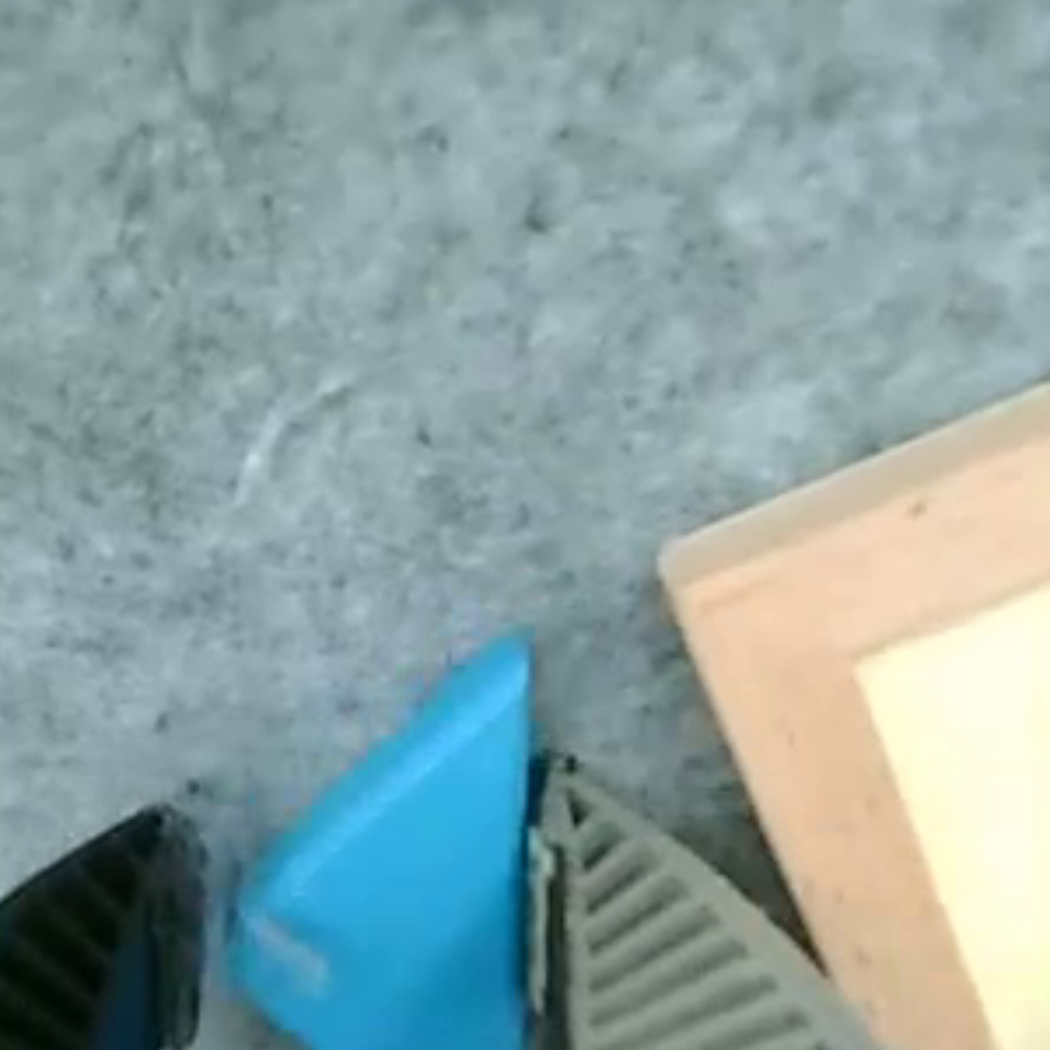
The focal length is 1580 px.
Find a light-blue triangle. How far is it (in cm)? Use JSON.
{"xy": [411, 911], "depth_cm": 11.0}
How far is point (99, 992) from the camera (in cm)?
10.4
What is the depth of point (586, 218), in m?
0.10
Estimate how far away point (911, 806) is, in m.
0.11
